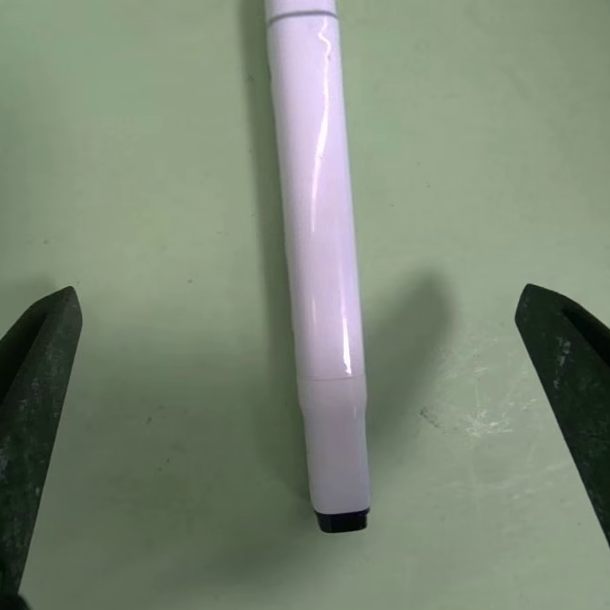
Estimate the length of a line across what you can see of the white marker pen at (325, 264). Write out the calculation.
Physical size ~ 1.5 cm
Opposite edges: (288, 267), (356, 262)
Size in the image = sqrt((356 - 288)**2 + (267 - 262)**2) = 68 px
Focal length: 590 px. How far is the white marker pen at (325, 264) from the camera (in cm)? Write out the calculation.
Depth = focal length * physical size / size in the image = 590 * 1.5 / 68 = 13.0 cm
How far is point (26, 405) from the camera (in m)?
0.091
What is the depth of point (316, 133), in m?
0.128
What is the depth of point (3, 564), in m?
0.080
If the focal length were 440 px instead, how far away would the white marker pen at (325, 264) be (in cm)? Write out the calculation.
Depth = focal length * physical size / size in the image = 440 * 1.5 / 68 = 9.7 cm
